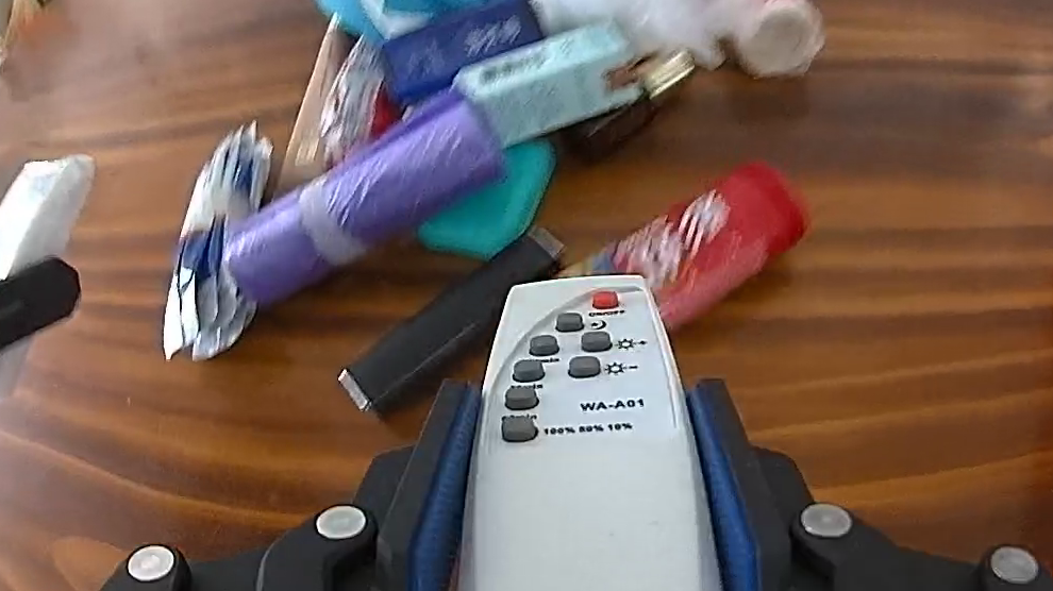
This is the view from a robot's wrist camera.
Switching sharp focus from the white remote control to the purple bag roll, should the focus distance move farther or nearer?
farther
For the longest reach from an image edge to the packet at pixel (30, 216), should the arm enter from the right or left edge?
right
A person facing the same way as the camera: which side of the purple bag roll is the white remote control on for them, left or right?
right
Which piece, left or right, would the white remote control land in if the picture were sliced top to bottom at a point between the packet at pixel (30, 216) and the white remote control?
right
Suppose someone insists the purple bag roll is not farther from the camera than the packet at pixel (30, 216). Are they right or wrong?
wrong
